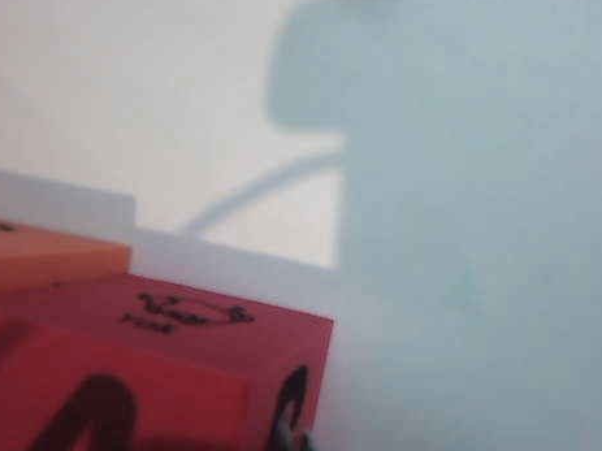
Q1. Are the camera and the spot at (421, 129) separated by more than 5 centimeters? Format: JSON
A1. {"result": true}

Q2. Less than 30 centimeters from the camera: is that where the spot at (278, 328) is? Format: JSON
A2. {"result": true}

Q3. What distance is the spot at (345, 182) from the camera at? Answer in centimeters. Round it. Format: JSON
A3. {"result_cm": 13}

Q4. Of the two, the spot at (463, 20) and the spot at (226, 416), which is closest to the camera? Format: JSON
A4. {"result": "spot at (226, 416)"}

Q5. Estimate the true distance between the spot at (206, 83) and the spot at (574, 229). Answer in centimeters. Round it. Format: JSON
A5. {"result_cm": 9}

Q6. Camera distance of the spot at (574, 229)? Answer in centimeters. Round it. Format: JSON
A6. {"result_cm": 11}

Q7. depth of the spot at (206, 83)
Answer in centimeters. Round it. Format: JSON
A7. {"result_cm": 14}

